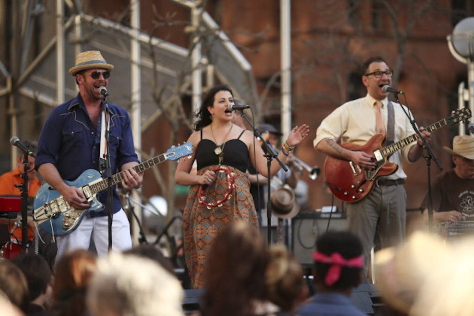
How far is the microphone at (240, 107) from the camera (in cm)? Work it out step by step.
Edges: (227, 107), (250, 107)
True size across the view ≈ 22.0 cm
Size in pixels = 250 − 227 = 23 px
Focal length ≈ 1450 px
Distance = focal length × true size / size in pixels = 1450 × 22.0 / 23 = 1387.0 cm
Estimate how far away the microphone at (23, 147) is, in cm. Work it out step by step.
Edges: (11, 137), (34, 157)
True size across the view ≈ 30.6 cm
Size in pixels = √((34 − 11)² + (157 − 137)²) = 30 px
Distance = focal length × true size / size in pixels = 1450 × 30.6 / 30 = 1479.0 cm
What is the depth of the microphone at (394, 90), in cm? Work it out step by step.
Edges: (381, 89), (403, 91)
True size across the view ≈ 20.8 cm
Size in pixels = √((403 − 381)² + (91 − 89)²) = 22 px
Distance = focal length × true size / size in pixels = 1450 × 20.8 / 22 = 1370.9 cm
